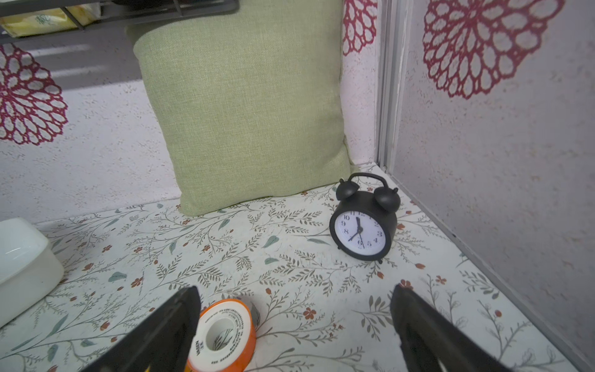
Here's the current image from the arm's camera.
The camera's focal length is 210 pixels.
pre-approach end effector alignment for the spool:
left by 7 cm, down by 16 cm
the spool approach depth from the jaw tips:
7 cm
